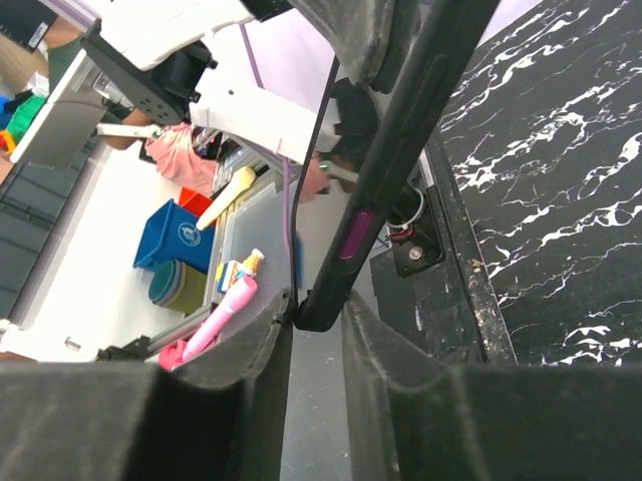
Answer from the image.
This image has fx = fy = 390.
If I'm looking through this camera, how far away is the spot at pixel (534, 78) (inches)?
20.6
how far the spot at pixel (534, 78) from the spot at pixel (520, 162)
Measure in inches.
5.3
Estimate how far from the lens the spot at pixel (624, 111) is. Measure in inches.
16.5
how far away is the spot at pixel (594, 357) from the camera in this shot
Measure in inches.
13.5
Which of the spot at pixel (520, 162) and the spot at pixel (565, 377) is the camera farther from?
spot at pixel (520, 162)
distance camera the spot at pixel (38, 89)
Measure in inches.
93.2
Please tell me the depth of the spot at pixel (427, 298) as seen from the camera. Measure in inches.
19.3
